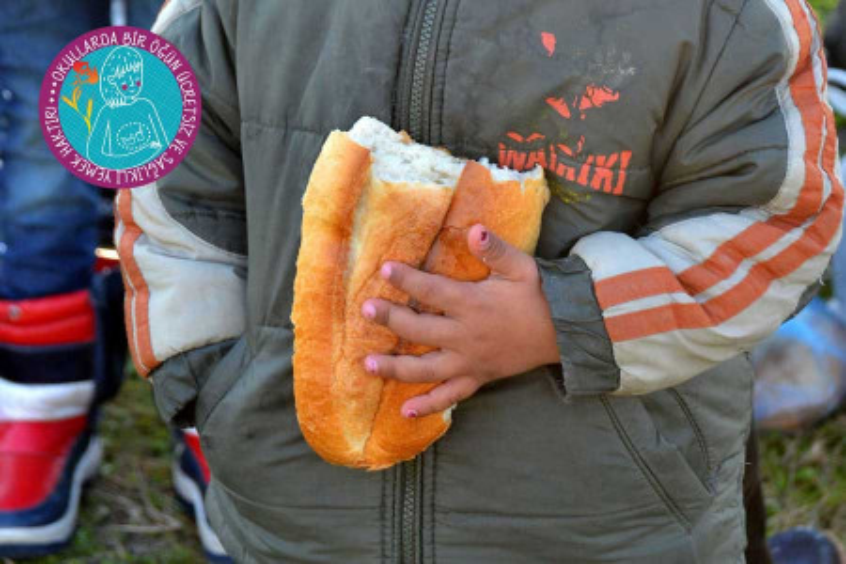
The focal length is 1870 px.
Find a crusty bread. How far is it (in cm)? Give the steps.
Location: (344, 267)
Edges: (326, 459), (431, 147)
Apparent size = √((431 − 326)² + (459 − 147)²) = 329 px
Actual size ≈ 19.6 cm
Distance = focal length × actual size / apparent size = 1870 × 19.6 / 329 = 111.4 cm
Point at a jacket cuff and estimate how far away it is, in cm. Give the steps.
Location: (578, 328)
Edges: (561, 260), (596, 393)
Apparent size = √((596 − 561)² + (393 − 260)²) = 138 px
Actual size ≈ 8.3 cm
Distance = focal length × actual size / apparent size = 1870 × 8.3 / 138 = 112.5 cm
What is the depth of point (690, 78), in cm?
110.2
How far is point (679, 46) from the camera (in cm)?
109.5
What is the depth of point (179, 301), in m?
1.24
